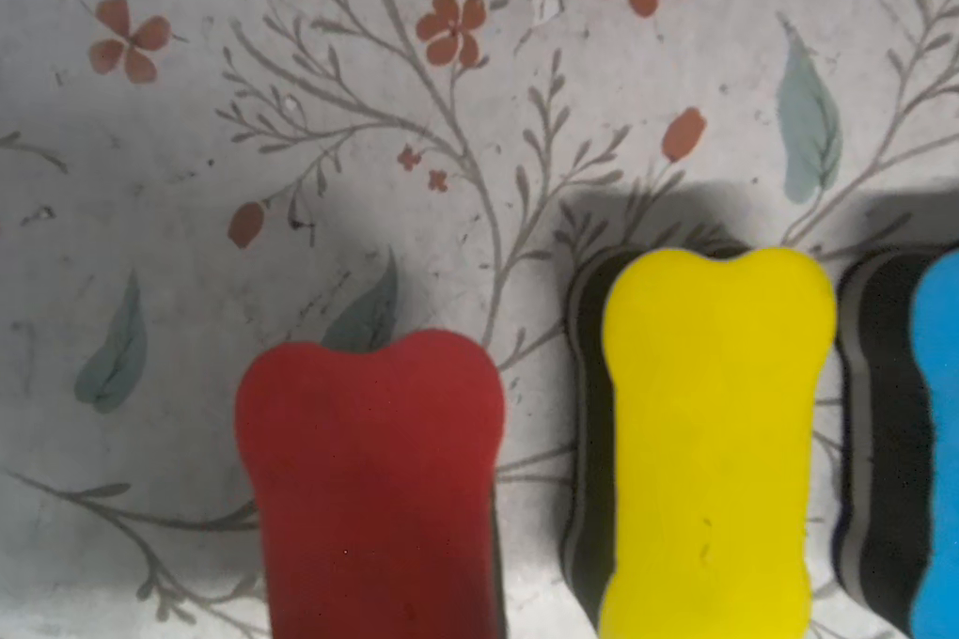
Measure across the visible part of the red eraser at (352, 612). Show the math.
True size: about 2.8 cm
Edge pixels: (271, 617), (497, 605)
Apparent size = sqrt((497 - 271)^2 + (617 - 605)^2) = 226 px
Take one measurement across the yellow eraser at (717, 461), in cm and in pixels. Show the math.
True size: about 3.3 cm
Edge pixels: (614, 460), (809, 462)
Apparent size = sqrt((809 - 614)^2 + (462 - 460)^2) = 195 px
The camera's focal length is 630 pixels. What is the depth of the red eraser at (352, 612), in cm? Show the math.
Depth = focal length * true size / apparent size = 630 * 2.8 / 226 = 7.8 cm
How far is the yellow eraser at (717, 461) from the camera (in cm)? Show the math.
Depth = focal length * true size / apparent size = 630 * 3.3 / 195 = 10.7 cm
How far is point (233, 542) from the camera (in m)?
0.126
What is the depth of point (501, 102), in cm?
11.4
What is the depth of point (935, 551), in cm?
11.0
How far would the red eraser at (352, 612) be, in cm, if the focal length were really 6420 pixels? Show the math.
Depth = focal length * true size / apparent size = 6420 * 2.8 / 226 = 79.5 cm
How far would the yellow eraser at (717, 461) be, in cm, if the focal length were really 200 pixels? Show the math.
Depth = focal length * true size / apparent size = 200 * 3.3 / 195 = 3.4 cm
